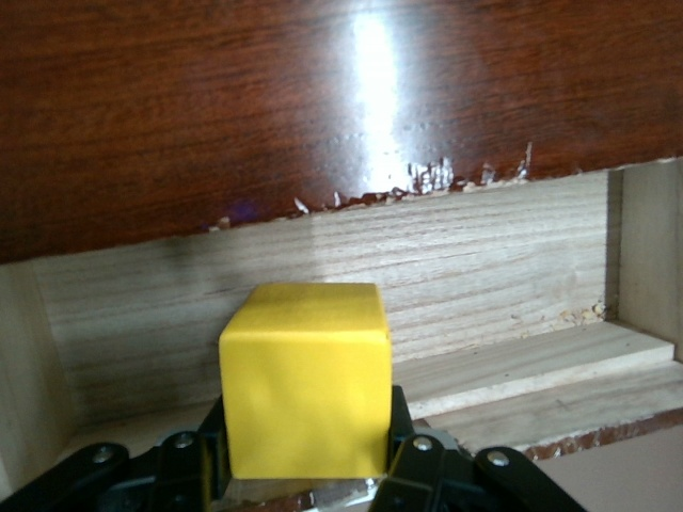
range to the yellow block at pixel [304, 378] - 12 cm
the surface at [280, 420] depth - 12 cm
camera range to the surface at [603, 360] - 20 cm
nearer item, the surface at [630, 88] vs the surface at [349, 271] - The surface at [630, 88]
